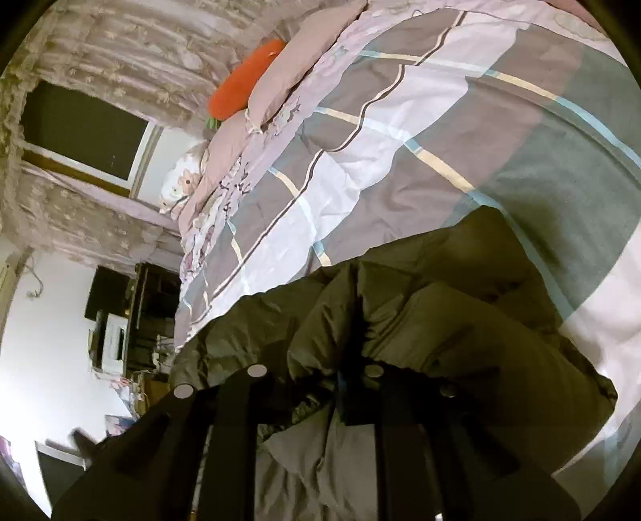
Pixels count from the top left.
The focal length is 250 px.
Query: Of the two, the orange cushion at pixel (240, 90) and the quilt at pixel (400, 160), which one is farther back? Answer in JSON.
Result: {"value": "orange cushion"}
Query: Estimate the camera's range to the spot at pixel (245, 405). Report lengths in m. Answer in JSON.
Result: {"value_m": 0.061}
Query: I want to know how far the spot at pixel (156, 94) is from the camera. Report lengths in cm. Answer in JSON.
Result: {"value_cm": 85.3}
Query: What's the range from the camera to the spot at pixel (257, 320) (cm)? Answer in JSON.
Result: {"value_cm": 22.6}
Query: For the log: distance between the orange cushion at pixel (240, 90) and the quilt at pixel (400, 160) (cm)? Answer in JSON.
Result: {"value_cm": 101.8}
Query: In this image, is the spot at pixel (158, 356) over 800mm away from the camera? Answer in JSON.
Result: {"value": true}
